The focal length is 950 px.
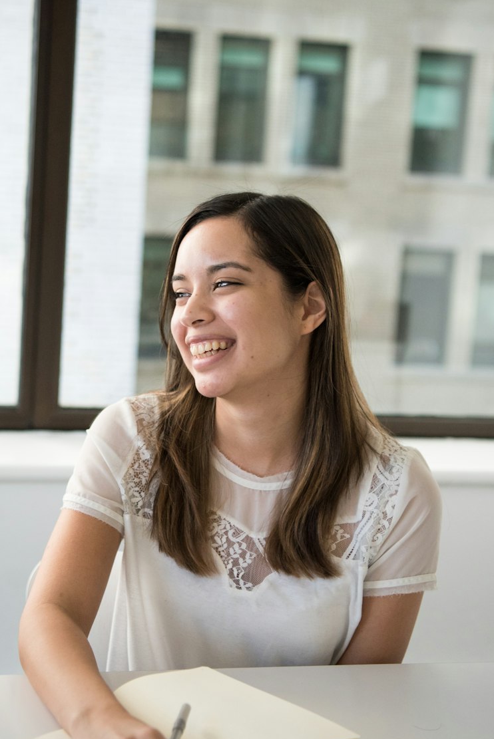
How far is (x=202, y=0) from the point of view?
279 cm

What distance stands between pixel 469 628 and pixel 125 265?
145 centimetres

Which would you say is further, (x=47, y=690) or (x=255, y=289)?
(x=255, y=289)

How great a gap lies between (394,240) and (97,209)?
3.08ft

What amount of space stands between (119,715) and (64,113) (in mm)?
2041

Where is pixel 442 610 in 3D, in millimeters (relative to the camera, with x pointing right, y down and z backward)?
(550, 681, -2694)

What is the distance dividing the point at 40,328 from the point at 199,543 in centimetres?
144

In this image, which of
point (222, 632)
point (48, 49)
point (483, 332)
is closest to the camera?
point (222, 632)

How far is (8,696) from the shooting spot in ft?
3.68

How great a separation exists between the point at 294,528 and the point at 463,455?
1.55 metres

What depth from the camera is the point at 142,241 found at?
2.84 meters

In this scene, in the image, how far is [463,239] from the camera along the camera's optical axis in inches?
122

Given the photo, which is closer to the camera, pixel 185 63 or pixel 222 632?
pixel 222 632

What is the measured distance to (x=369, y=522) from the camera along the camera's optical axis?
1460mm

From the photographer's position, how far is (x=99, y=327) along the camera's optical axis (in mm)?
2821

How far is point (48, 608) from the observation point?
4.24 ft

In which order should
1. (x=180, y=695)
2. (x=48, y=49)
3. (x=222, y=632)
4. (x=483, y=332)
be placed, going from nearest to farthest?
(x=180, y=695) < (x=222, y=632) < (x=48, y=49) < (x=483, y=332)

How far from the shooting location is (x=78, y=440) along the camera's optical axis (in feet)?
8.85

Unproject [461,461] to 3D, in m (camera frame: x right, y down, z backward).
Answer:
(0.62, 0.27, -2.79)

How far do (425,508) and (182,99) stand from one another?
1.74 m

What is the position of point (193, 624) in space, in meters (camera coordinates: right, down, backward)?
(-0.08, 0.39, -1.45)

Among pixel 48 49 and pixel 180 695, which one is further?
pixel 48 49

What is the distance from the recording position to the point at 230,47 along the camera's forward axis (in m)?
2.84
